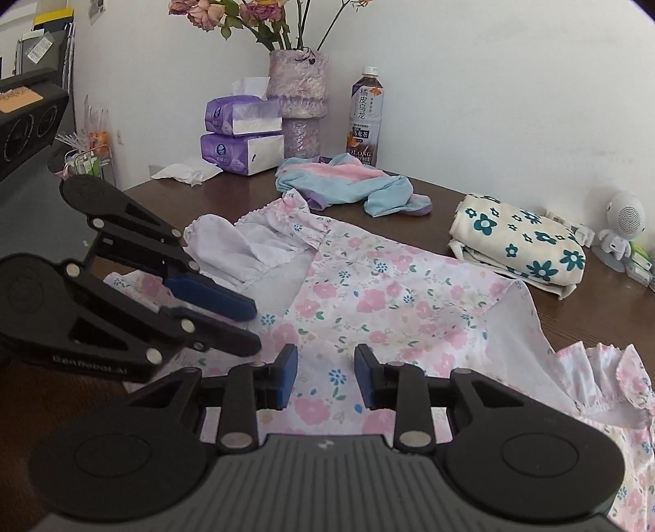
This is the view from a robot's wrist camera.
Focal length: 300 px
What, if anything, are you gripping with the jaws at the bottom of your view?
Nothing, the jaws are open
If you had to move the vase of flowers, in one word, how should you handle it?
Carefully
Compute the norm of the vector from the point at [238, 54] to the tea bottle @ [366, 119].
466 mm
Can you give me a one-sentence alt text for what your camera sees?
Black robot grippers reach toward clothes on a dark brown table with a vase of flowers behind them.
